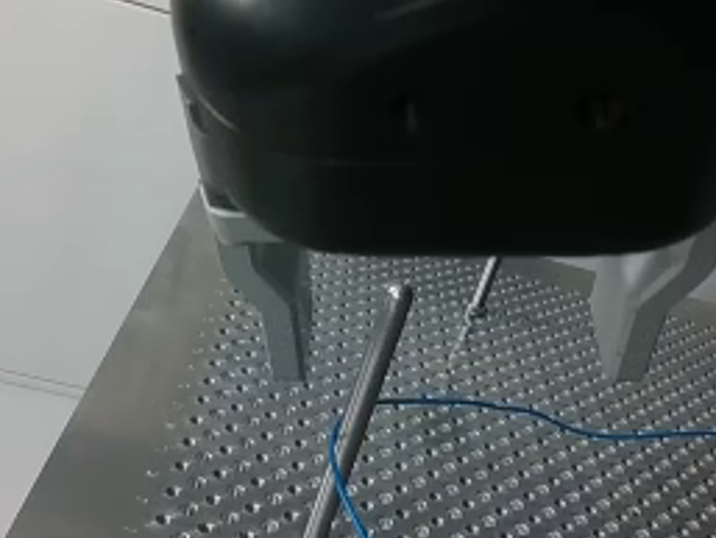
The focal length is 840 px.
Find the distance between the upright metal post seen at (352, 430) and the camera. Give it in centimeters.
36.0 cm
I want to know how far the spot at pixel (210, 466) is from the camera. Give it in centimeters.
44.4 cm
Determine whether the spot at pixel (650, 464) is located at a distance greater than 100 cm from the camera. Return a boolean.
false
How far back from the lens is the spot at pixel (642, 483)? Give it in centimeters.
53.9 cm
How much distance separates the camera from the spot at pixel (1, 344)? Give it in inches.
56.9 in
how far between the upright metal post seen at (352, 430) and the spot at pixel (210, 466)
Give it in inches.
4.6 in
